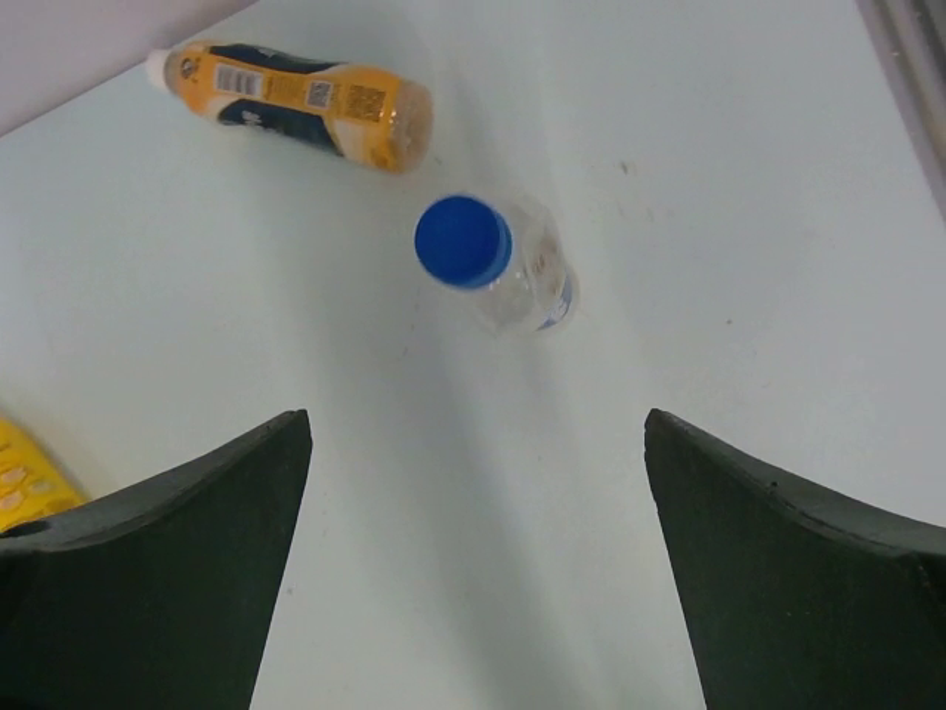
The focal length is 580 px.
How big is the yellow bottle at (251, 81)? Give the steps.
True size ≈ 21.9 cm
Endpoints: (152, 53), (429, 133)
Size in pixels = √((429 − 152)² + (133 − 53)²) = 288 px
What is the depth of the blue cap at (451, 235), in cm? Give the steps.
True size ≈ 3.3 cm
Endpoints: (420, 220), (508, 264)
Size in pixels = √((508 − 420)² + (264 − 220)²) = 98 px
Depth = focal length × true size / size in pixels = 580 × 3.3 / 98 = 19.5 cm
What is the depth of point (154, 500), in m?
0.09
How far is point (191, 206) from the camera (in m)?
0.47
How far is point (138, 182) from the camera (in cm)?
47.7
